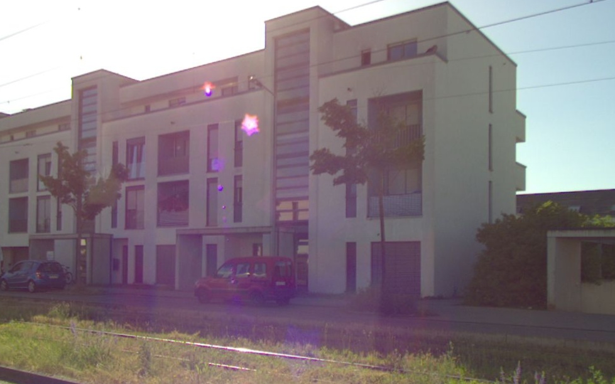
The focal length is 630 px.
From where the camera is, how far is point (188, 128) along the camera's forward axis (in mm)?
34237

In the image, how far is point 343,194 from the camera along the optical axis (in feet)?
94.1

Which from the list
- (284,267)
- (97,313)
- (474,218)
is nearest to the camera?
(97,313)

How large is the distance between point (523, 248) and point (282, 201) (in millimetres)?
11862

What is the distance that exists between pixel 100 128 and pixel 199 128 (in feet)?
26.9

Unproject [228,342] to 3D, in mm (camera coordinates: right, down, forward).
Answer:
(-1436, 2661, 11197)

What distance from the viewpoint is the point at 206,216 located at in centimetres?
3300

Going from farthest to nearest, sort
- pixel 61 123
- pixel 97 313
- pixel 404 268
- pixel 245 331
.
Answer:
pixel 61 123 → pixel 404 268 → pixel 97 313 → pixel 245 331

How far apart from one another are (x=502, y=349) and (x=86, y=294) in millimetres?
21194

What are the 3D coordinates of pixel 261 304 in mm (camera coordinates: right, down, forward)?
(-1588, 3740, 21215)

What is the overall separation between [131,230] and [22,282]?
8.48 m

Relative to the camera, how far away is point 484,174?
105ft

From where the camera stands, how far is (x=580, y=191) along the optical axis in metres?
73.8

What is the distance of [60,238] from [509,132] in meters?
25.5

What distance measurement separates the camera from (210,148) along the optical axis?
33.4 m

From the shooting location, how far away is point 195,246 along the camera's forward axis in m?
30.4

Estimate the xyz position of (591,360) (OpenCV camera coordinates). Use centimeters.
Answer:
(433, 254, 1016)

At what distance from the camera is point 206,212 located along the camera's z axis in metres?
33.0

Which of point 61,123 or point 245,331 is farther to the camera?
point 61,123

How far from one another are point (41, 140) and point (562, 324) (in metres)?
35.5

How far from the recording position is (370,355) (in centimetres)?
997

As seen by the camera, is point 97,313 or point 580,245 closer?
point 97,313
